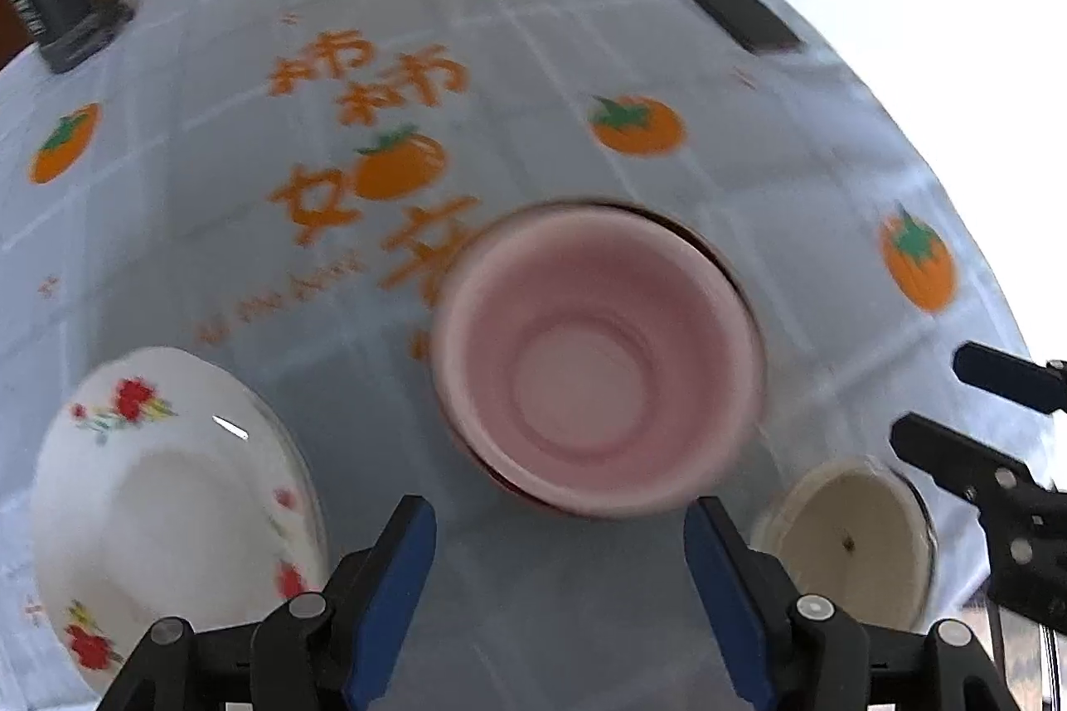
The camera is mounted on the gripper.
1. I'm about to grab the pink bowl. How wide is it? Measure in centimeters.
12.3
2. Please determine how far apart the pink bowl near (x=597, y=374) and the flowered plates near (x=170, y=507) are. Measure in centimeters.
21.6
